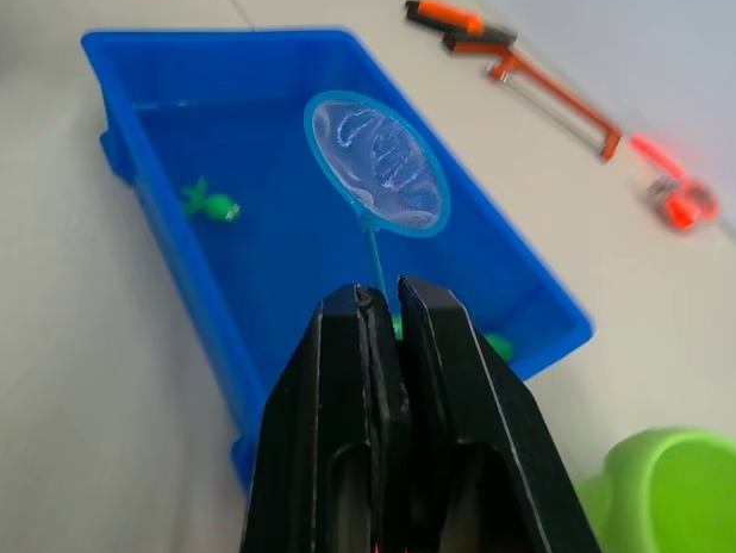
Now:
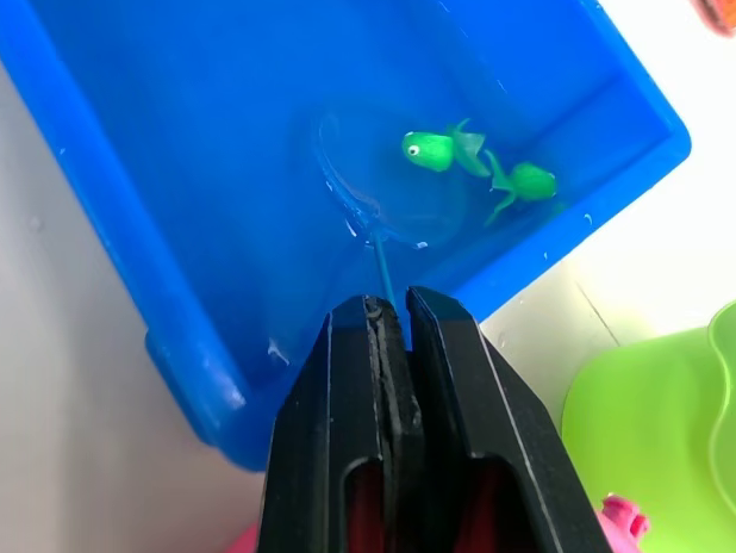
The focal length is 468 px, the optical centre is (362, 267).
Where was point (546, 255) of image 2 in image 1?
hidden
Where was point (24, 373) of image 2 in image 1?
[134, 481]
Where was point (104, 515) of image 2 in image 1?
out of view
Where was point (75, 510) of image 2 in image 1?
out of view
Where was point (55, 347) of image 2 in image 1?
[155, 465]
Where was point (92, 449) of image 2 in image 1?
[168, 539]
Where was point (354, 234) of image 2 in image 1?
hidden
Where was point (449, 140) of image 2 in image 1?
hidden
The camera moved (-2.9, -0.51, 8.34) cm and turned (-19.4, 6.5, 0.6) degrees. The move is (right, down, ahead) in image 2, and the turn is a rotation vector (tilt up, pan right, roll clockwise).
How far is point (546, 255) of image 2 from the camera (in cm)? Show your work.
Same point in image 1: hidden, so can't triangulate
Depth by eye ≈ 14.5 cm
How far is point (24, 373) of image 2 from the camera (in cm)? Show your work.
Same point in image 1: (134, 481)
Lens distortion: small
With the camera's turn undone = (134, 481) rotated by (19.4, -6.5, -0.6) degrees = (90, 319)
Parallax in x = 90 − 24 = 66 px
Pixels from centre = 90 − 362 = -272 px
Depth = (focal length × move right − pixels from centre × move ahead) ÷ parallax = (468 × (-2.9) − (-272) × 8.34) ÷ 66 = (-1357.2 − (-2268.48)) ÷ 66 = 911.28 ÷ 66 = 13.8 cm
